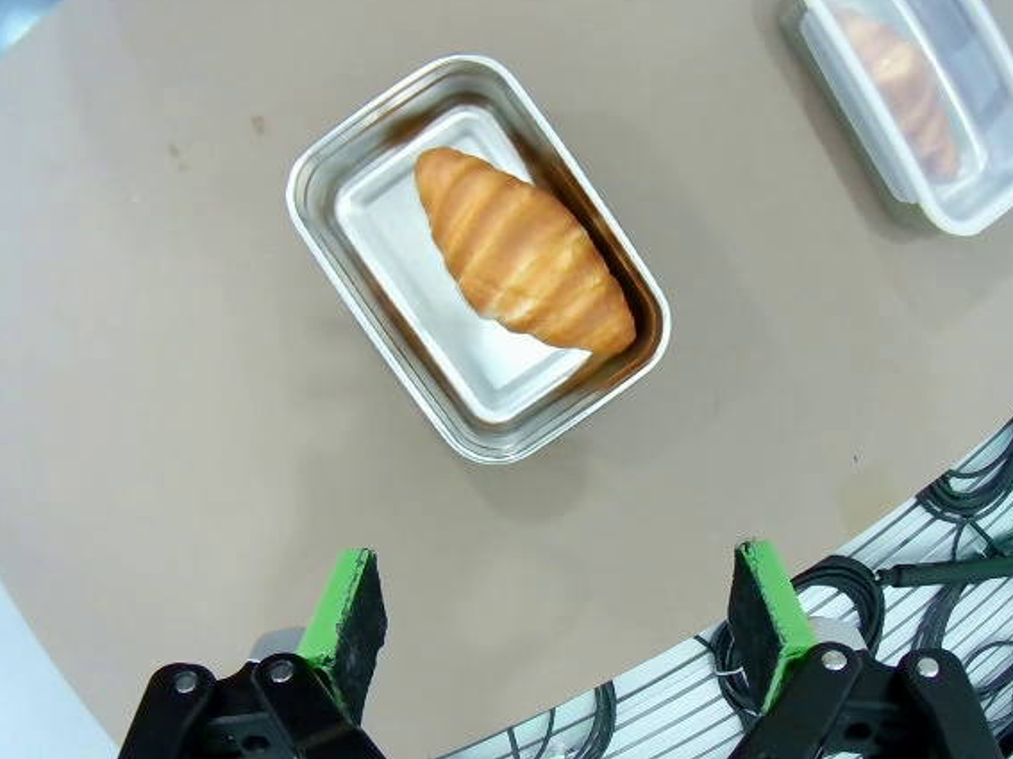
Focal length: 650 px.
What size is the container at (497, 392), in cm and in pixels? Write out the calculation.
Real size ≈ 19.1 cm
Edges: (370, 102), (586, 415)
Size in the image = √((586 − 370)² + (415 − 102)²) = 380 px
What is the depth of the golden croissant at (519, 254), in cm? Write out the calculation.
Real size ≈ 12.2 cm
Edges: (455, 150), (577, 348)
Size in the image = √((577 − 455)² + (348 − 150)²) = 233 px
Distance from the camera = focal length × real size / size in the image = 650 × 12.2 / 233 = 34.0 cm
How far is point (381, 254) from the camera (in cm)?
35.0
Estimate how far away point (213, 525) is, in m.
0.369
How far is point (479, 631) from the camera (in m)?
0.387
